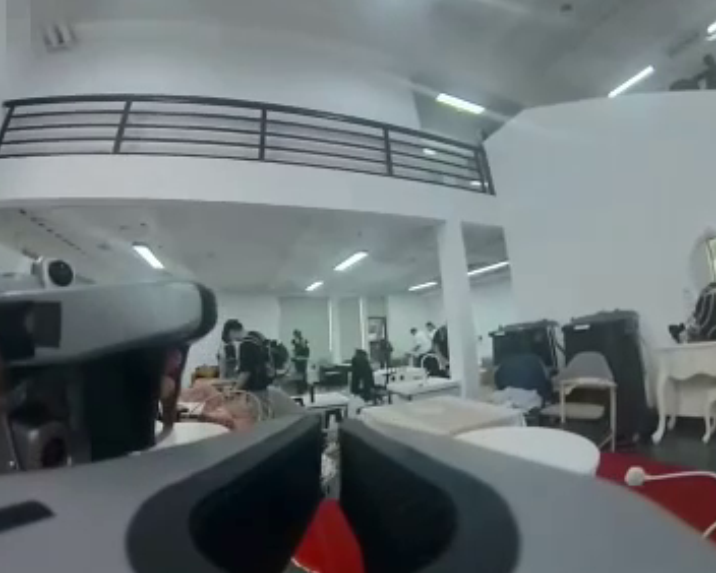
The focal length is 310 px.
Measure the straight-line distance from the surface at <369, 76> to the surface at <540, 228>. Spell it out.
Three hundred twenty centimetres.

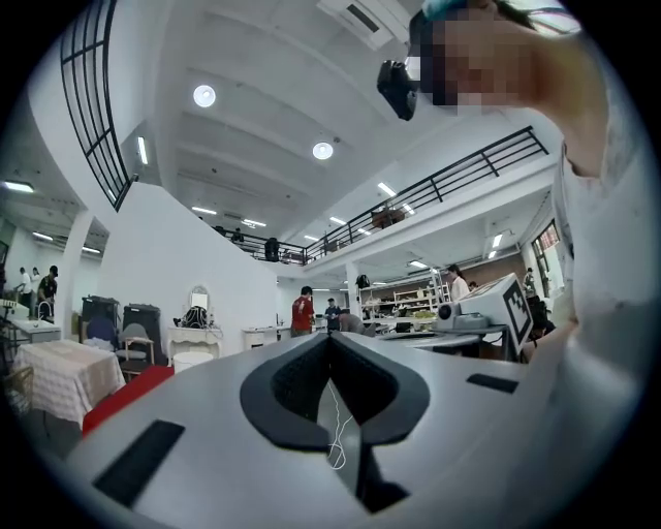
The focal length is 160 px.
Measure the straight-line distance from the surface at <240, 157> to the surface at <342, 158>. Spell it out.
Three hundred forty centimetres.

